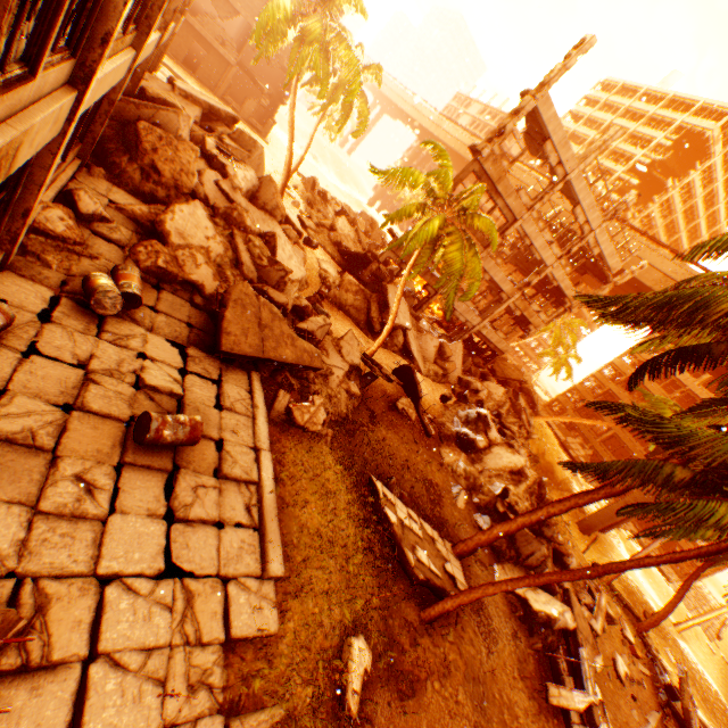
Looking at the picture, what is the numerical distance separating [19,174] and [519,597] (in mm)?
16765

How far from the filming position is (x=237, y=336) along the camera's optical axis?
9023 millimetres

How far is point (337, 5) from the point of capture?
18.4 metres

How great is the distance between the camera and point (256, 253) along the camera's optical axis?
12.8 metres

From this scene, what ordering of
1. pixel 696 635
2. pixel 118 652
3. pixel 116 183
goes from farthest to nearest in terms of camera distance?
1. pixel 696 635
2. pixel 116 183
3. pixel 118 652

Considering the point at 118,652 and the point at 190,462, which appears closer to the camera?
the point at 118,652

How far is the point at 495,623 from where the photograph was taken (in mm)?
11180

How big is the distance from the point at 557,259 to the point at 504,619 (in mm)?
21029

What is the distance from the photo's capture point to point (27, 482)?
4.75 meters

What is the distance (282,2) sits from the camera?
1727cm

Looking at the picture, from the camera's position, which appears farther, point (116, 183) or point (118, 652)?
point (116, 183)

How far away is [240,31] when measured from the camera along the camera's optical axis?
39750 millimetres

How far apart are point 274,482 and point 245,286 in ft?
17.0

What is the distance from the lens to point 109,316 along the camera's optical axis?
7.42 meters

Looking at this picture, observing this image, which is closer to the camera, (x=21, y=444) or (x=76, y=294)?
(x=21, y=444)

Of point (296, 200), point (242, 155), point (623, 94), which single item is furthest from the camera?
point (623, 94)

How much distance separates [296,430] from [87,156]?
9088mm

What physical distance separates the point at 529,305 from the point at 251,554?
25.6 metres

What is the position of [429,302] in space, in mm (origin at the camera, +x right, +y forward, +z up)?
(4220, 23484, 4000)

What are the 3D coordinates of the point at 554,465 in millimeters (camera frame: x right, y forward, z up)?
(18320, 35000, -9789)

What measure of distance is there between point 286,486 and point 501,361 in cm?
2929

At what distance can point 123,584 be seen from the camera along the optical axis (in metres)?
4.80

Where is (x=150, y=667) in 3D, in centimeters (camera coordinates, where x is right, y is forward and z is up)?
(-261, 445, -371)
